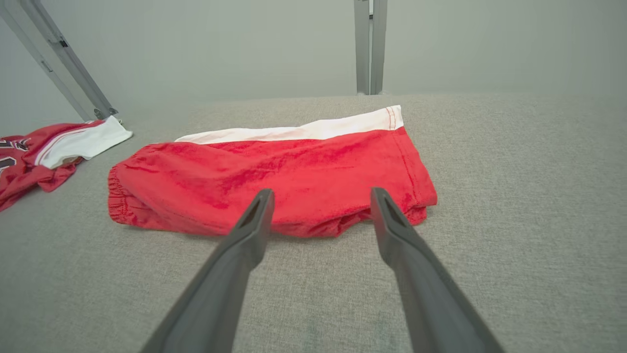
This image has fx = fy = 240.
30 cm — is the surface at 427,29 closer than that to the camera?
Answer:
nope
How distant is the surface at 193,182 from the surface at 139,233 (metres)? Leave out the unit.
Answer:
0.092
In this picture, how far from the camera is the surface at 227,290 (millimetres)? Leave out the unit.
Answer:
64
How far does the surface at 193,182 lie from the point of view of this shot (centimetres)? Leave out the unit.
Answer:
23.3
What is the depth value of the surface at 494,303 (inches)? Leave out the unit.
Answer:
6.5
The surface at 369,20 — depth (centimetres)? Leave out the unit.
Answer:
59.8
